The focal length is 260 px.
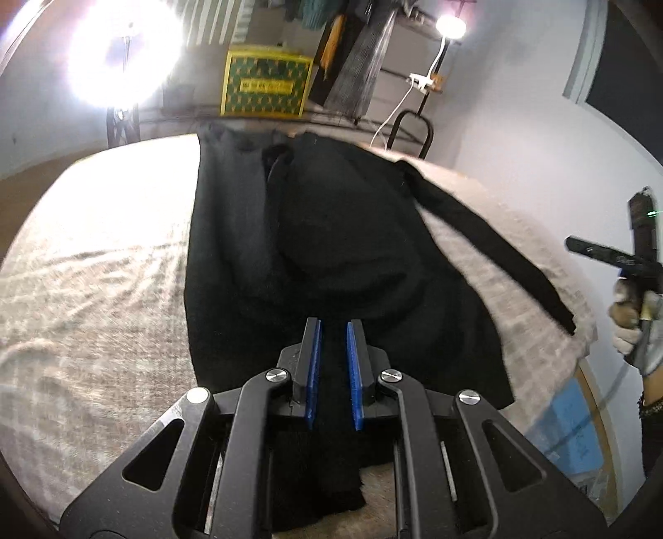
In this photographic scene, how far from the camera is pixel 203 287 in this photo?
200 mm

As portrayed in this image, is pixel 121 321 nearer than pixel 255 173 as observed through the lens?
Yes

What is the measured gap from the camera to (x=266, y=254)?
22.8 centimetres

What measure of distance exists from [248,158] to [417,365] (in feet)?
1.188

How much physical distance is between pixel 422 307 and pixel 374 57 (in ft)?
2.841

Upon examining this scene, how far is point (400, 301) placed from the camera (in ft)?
0.810

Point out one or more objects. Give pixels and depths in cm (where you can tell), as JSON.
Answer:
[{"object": "black long-sleeved garment", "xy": [344, 257], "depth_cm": 27.6}, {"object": "checked bed cover", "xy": [83, 290]}, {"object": "sleeve", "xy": [493, 249], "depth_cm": 39.1}]

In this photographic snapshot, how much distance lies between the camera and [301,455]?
132 mm

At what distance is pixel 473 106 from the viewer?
118.2 centimetres

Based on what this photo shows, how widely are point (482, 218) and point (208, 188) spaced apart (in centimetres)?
49.7

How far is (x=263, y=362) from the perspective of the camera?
0.561ft

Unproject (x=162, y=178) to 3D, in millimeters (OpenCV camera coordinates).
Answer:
(-285, -142, 344)

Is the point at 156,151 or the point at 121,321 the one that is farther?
the point at 156,151

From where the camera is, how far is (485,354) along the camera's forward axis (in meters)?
0.214

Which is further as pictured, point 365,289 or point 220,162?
point 220,162

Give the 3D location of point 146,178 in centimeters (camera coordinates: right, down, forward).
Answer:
(-31.8, -14.3, 33.5)

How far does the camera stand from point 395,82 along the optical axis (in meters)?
1.202

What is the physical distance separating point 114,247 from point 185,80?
0.959m
